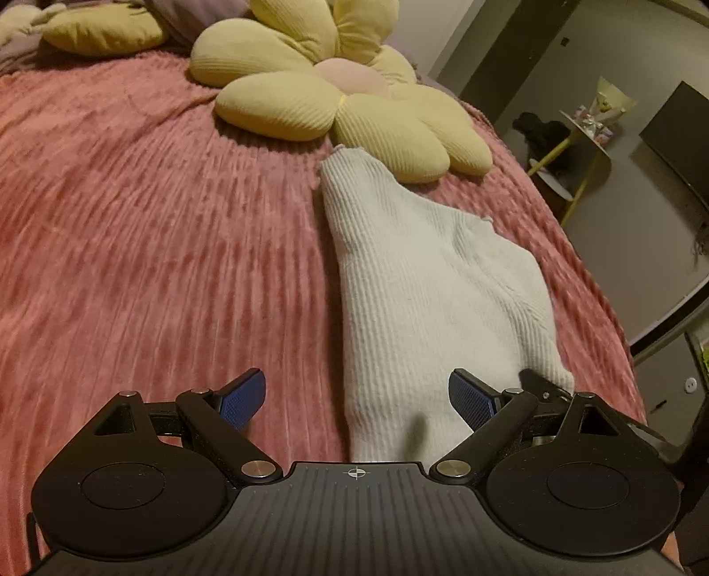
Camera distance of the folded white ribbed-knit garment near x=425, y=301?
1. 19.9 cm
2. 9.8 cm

1

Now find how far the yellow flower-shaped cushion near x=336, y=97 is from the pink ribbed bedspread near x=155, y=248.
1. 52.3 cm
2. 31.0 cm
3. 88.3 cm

2

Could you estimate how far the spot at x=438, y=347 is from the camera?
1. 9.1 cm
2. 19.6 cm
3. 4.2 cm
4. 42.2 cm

2

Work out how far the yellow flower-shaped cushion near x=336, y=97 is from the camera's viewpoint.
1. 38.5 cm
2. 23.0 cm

1

